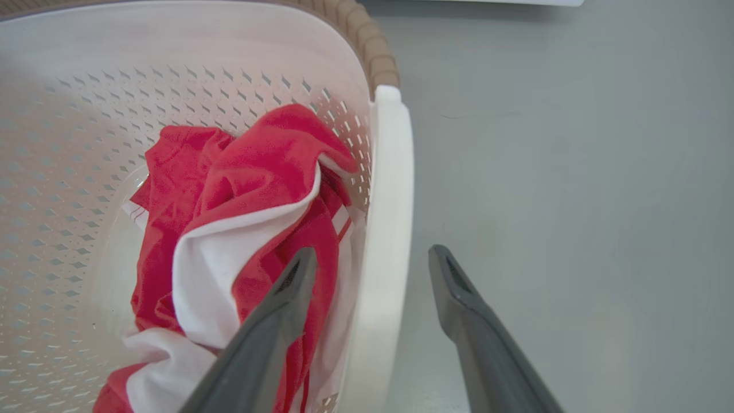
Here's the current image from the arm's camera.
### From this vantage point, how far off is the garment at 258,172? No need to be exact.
~122mm.

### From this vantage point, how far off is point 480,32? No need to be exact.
~272mm.

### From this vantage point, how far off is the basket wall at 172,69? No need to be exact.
~177mm.

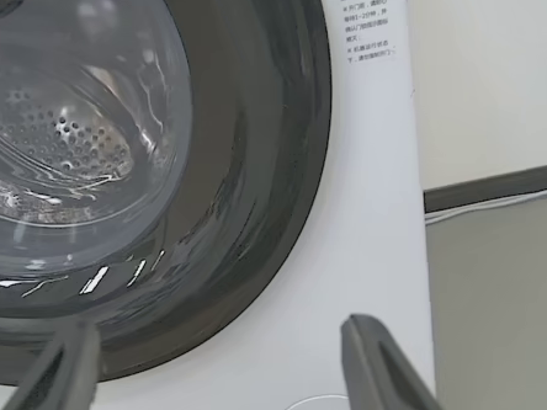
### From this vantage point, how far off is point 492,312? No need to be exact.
~902mm.

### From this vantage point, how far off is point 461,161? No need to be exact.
~1235mm.

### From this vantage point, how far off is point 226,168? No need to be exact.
~482mm.

